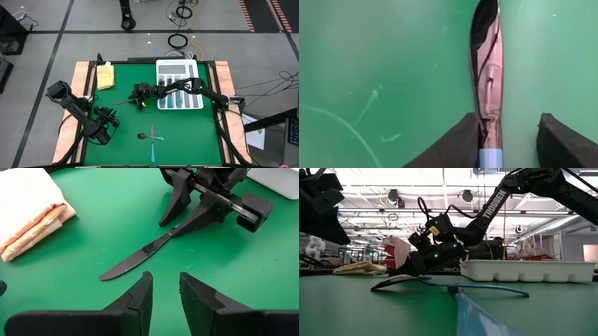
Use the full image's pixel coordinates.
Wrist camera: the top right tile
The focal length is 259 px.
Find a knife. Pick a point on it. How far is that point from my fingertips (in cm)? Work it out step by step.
Where the fingertips would meet: at (507, 126), depth ~ 10.9 cm
Knife: at (487, 57), depth ~ 11.4 cm
Ahead = object depth - fingertip depth = 11.4 - 10.9 = 0.5 cm
Right of the fingertips ~ -0.8 cm
Down from the fingertips ~ -3.0 cm
Straight-line distance = sqrt(ahead**2 + right**2 + down**2) = sqrt(0.5**2 + (-0.8)**2 + (-3.0)**2) = 3.1 cm
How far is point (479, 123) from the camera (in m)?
0.101
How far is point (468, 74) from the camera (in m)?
0.125
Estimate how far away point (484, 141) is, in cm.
9.8
